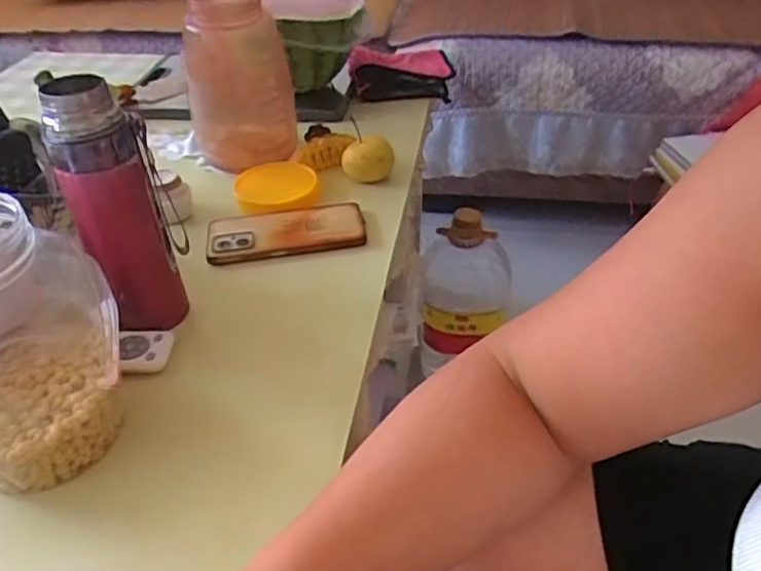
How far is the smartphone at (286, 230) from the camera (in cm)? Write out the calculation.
Opposite edges: (206, 244), (365, 222)
Physical span across the view ≈ 17.1 cm
Span in pixels = √((365 - 206)² + (244 - 222)²) = 161 px
Focal length ≈ 630 px
Distance = focal length × physical span / span in pixels = 630 × 17.1 / 161 = 66.9 cm
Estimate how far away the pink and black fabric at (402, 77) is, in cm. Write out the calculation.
Opposite edges: (349, 73), (455, 74)
Physical span across the view ≈ 16.9 cm
Span in pixels = √((455 - 349)² + (74 - 73)²) = 106 px
Distance = focal length × physical span / span in pixels = 630 × 16.9 / 106 = 100.4 cm
